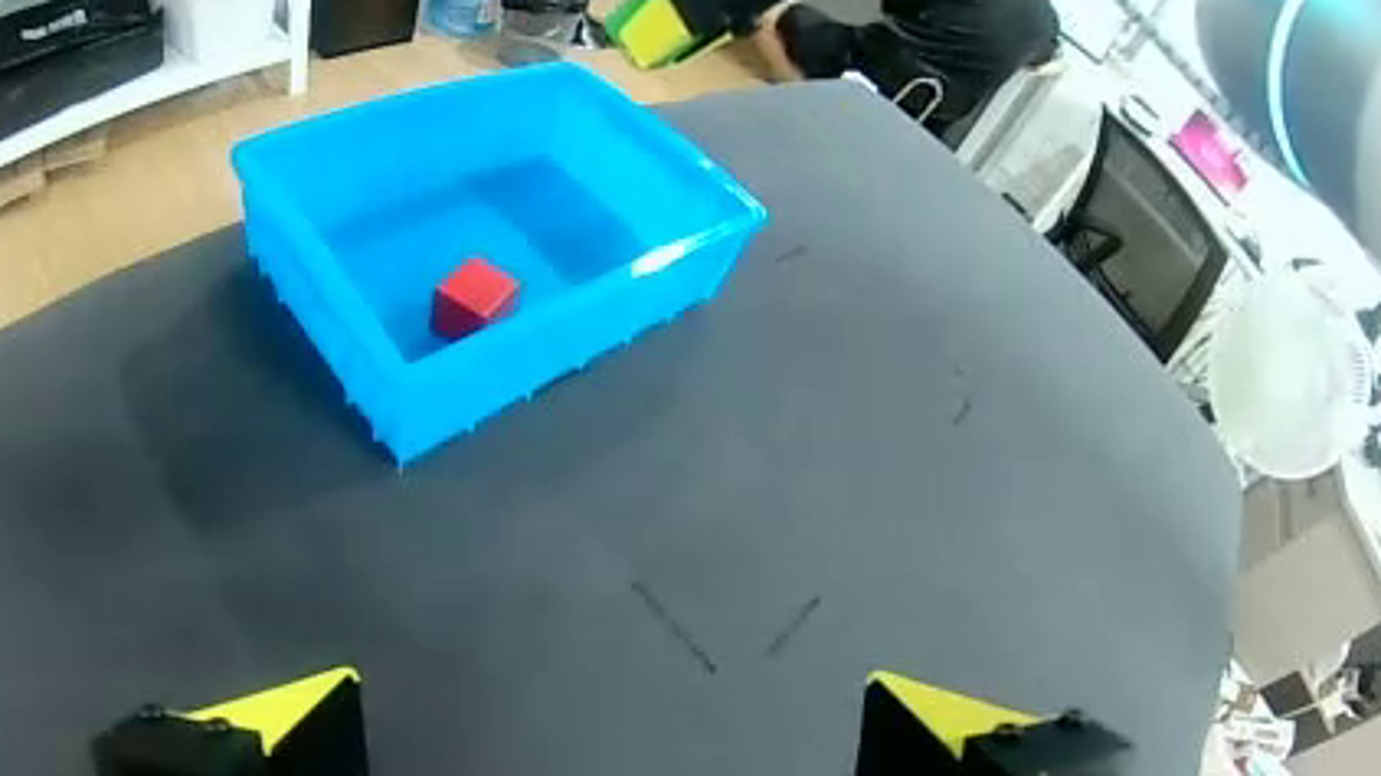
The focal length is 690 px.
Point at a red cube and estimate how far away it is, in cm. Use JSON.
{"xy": [472, 293], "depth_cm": 31.1}
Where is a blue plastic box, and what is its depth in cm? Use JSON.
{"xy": [531, 171], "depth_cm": 42.3}
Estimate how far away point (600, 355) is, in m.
0.355
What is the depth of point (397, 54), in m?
1.790
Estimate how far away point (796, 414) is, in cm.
37.3
